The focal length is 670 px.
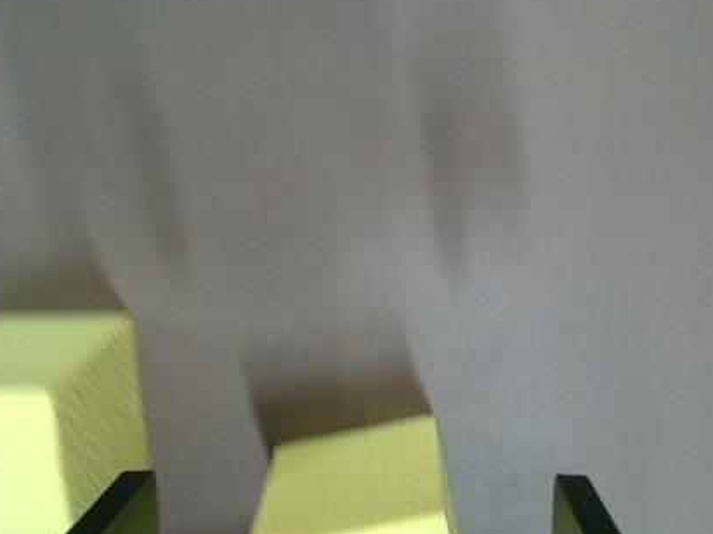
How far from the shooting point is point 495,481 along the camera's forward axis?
25.4 cm

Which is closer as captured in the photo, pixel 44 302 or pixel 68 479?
pixel 68 479

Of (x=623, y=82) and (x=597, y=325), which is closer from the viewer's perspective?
(x=623, y=82)

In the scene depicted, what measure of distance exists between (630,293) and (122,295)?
0.589ft

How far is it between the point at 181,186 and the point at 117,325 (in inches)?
2.13

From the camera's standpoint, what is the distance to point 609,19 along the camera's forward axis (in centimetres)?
20.9

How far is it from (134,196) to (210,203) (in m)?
0.026

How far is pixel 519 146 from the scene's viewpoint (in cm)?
22.1

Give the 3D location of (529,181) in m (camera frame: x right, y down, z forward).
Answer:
(0.059, -0.029, 0.224)

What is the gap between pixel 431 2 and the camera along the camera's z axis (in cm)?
21.1

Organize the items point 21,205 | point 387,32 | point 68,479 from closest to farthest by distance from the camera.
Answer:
point 68,479 < point 387,32 < point 21,205

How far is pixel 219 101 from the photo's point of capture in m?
0.222

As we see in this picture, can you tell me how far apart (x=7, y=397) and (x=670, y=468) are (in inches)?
8.90

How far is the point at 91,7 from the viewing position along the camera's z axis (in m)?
0.216

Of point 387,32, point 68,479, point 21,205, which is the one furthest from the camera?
point 21,205

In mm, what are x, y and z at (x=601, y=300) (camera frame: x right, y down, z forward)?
(87, 12, 234)

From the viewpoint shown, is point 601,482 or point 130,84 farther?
point 601,482

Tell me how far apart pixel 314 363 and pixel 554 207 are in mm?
101

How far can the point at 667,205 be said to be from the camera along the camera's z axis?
224mm

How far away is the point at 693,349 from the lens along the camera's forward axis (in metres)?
0.237

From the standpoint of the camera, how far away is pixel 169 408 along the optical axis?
252 mm

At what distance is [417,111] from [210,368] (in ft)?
0.383

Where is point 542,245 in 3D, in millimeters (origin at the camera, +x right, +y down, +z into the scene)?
(64, -8, 230)
